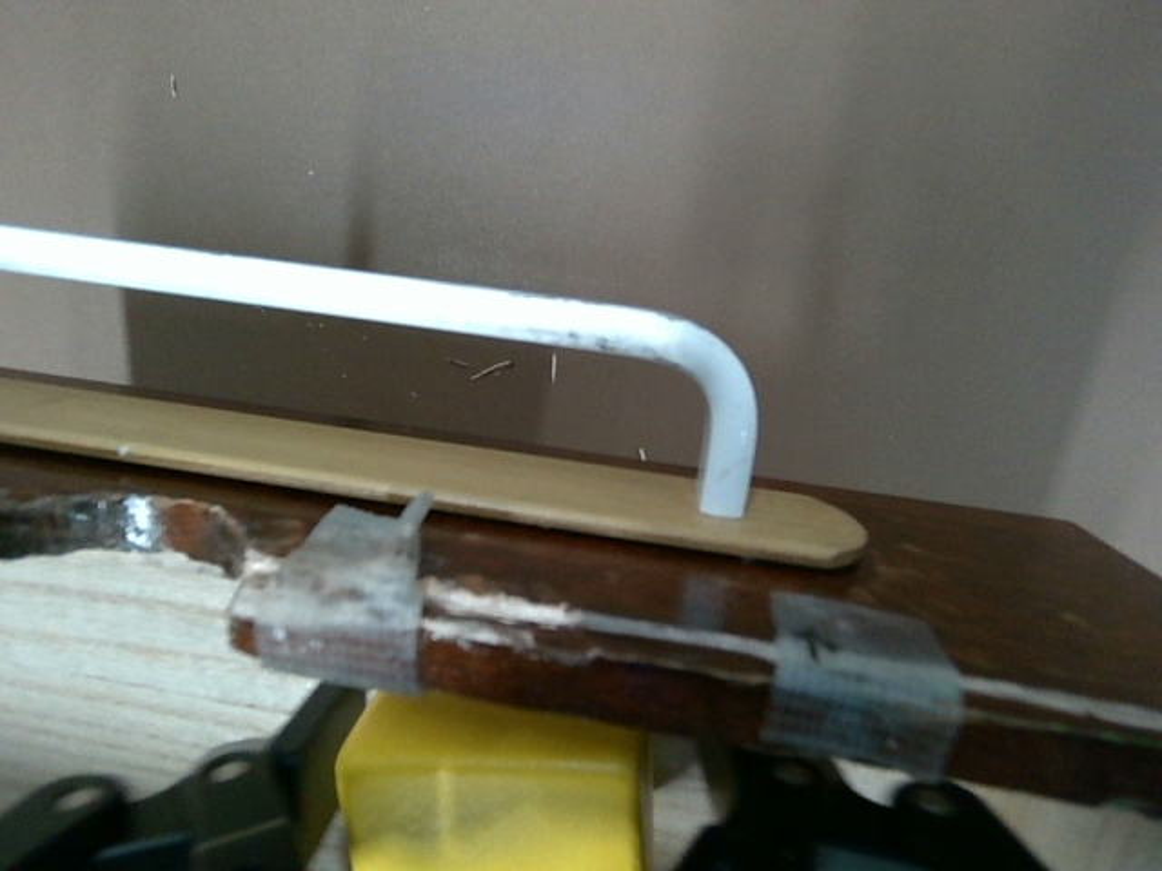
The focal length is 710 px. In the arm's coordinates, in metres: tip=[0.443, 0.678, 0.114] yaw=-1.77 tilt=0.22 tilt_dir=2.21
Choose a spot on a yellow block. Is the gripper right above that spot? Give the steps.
Yellow block: pixel (500, 799)
Where the gripper would land: (599, 506)
Offset right in the image ≈ 0.004 m
Offset up in the image ≈ 0.016 m, after correcting for the viewing angle (in raw pixels, the point is below the landing spot)
Image right, in the arm's axes = (cos(yaw), sin(yaw)) = (cos(-1.77), sin(-1.77)) = (-0.198, -0.980)
Image up, in the arm's axes = (-sin(yaw), cos(yaw)) = (0.980, -0.198)
Move = offset right * image right + offset up * image up = 0.004 * (-0.198, -0.980) + 0.016 * (0.980, -0.198) = (0.015, -0.007) m
New position = tip + move = (0.443, 0.678) + (0.015, -0.007) = (0.458, 0.671) m
Length of the move = sqrt(0.015^2 + (-0.007)^2) = 0.017 m
Lined up (within 0.02 m)? 0.017 < 0.02, so yes
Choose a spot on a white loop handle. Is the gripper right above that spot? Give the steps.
White loop handle: pixel (456, 320)
Where the gripper would land: (599, 506)
Offset right in the image ≈ -0.004 m
Offset up in the image ≈ 0.090 m
Image right, in the arm's axes = (cos(yaw), sin(yaw)) = (cos(-1.77), sin(-1.77)) = (-0.198, -0.980)
Image up, in the arm's axes = (-sin(yaw), cos(yaw)) = (0.980, -0.198)
Move = offset right * image right + offset up * image up = -0.004 * (-0.198, -0.980) + 0.090 * (0.980, -0.198) = (0.089, -0.014) m
New position = tip + move = (0.443, 0.678) + (0.089, -0.014) = (0.532, 0.664) m
Length of the move = sqrt(0.089^2 + (-0.014)^2) = 0.090 m
Lined up (within 0.02 m)? 0.090 >= 0.02, so no
